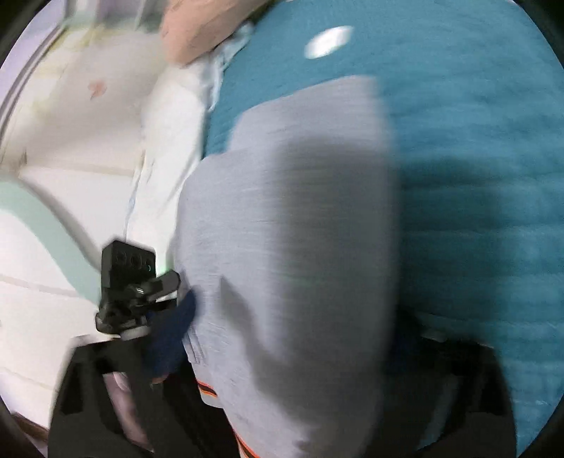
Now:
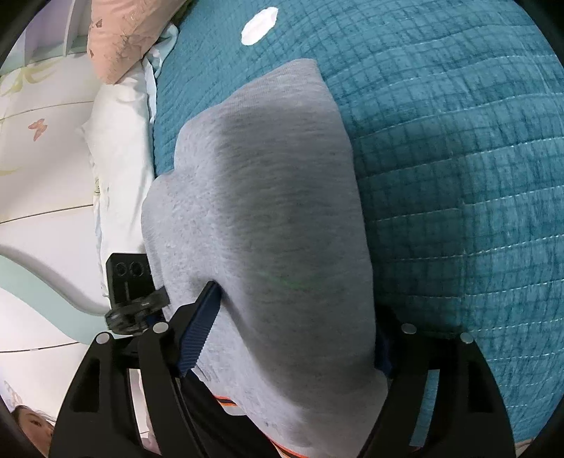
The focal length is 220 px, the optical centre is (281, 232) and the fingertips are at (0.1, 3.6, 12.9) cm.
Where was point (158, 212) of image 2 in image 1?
[196, 195]
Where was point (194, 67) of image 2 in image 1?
[260, 68]
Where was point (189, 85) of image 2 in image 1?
[253, 83]
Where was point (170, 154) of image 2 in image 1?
[221, 144]
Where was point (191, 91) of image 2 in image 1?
[254, 89]
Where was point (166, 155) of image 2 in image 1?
[217, 144]
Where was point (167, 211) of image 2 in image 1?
[206, 197]
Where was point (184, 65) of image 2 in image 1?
[252, 64]
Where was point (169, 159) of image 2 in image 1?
[219, 148]
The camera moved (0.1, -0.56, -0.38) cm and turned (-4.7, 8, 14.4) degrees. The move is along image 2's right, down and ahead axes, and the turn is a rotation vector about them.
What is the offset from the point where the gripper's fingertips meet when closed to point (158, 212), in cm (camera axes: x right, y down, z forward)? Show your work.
In image 1: (196, 195)
Lens distortion: too large to triangulate
Depth: about 14.9 cm
Right of the camera: about -9.5 cm
Down from the camera: about -1.5 cm
Offset = (right, down, depth) - fingertips = (-9.5, -1.5, 14.9) - (0.1, 3.6, 12.9) = (-9.6, -5.1, 2.0) cm
Between the fingers? no
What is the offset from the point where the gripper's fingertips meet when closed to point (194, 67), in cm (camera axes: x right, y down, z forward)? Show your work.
In image 1: (260, 68)
Lens distortion: too large to triangulate
Depth: about 16.5 cm
Right of the camera: about -9.0 cm
Down from the camera: about -17.0 cm
Offset = (right, down, depth) - fingertips = (-9.0, -17.0, 16.5) - (0.1, 3.6, 12.9) = (-9.1, -20.6, 3.6) cm
Between the fingers? no
